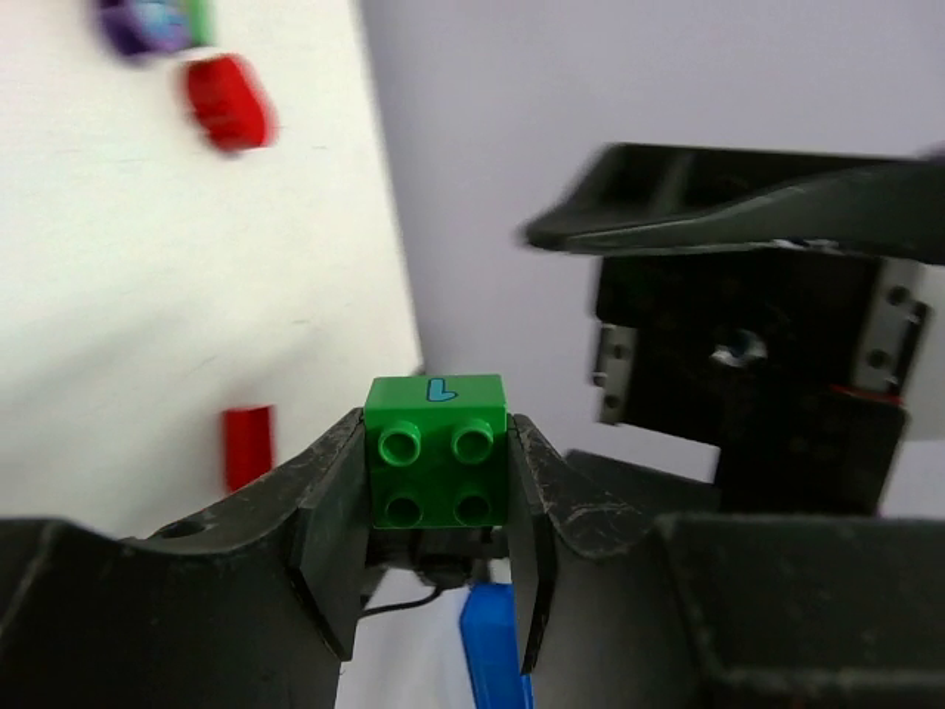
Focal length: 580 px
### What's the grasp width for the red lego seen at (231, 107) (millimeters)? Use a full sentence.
The true width of the red lego seen at (231, 107) is 47 mm.

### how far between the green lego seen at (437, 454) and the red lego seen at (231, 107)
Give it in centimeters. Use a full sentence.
The estimated distance from the red lego seen at (231, 107) to the green lego seen at (437, 454) is 34.1 cm.

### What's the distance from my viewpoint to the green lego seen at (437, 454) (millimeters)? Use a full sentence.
Relative to the camera, the green lego seen at (437, 454) sits at a depth of 130 mm.

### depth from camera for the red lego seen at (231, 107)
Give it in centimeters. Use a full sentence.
The estimated depth of the red lego seen at (231, 107) from the camera is 37.6 cm.

